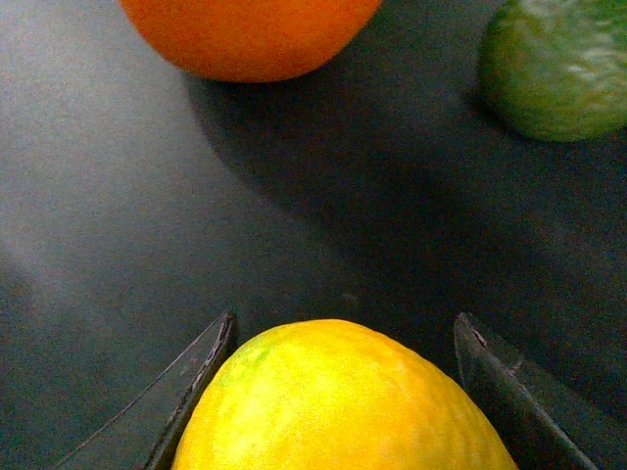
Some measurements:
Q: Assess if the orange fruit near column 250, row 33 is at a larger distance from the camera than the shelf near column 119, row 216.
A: no
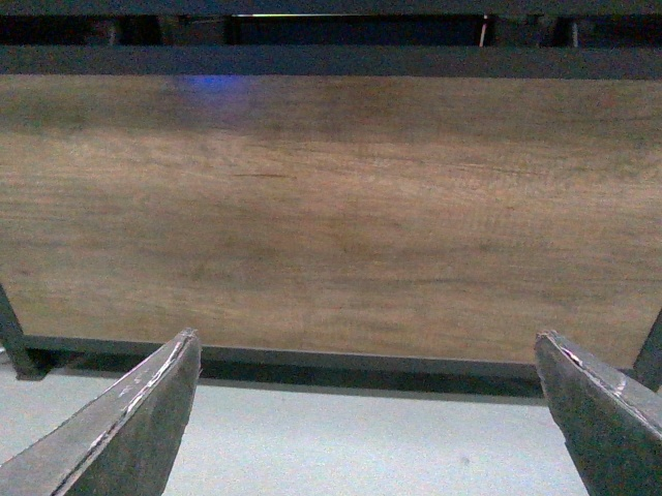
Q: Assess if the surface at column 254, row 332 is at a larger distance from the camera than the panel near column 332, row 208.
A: yes
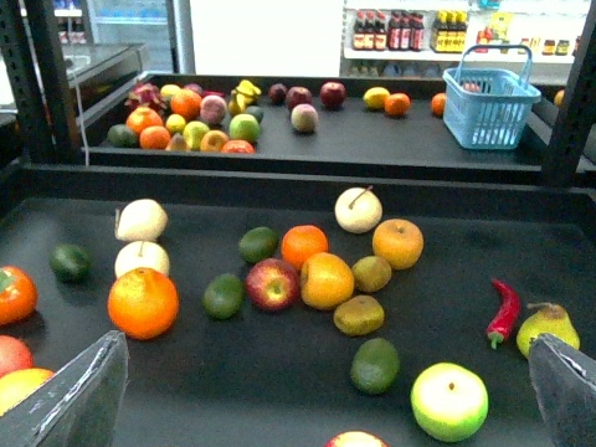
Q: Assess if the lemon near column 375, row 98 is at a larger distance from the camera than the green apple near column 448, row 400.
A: yes
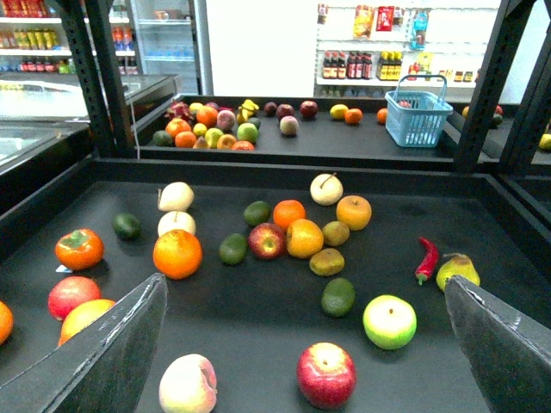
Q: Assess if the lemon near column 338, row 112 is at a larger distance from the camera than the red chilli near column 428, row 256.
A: yes
